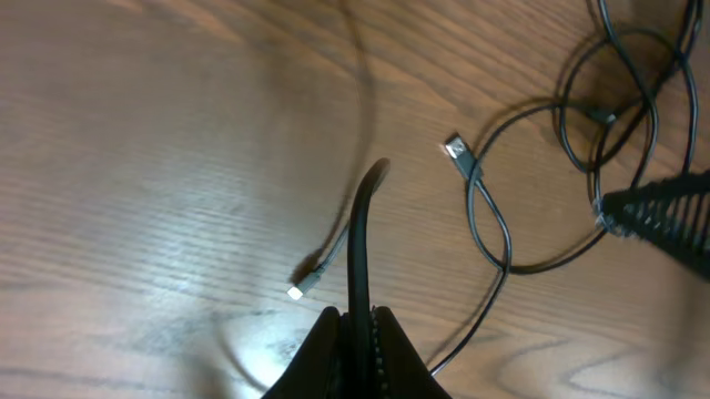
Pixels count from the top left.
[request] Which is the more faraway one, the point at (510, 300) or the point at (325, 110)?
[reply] The point at (510, 300) is further.
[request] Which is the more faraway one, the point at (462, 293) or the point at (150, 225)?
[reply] The point at (462, 293) is further.
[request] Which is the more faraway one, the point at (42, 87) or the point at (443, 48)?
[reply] The point at (443, 48) is further.
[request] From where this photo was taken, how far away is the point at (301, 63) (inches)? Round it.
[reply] Estimated at 10 inches.
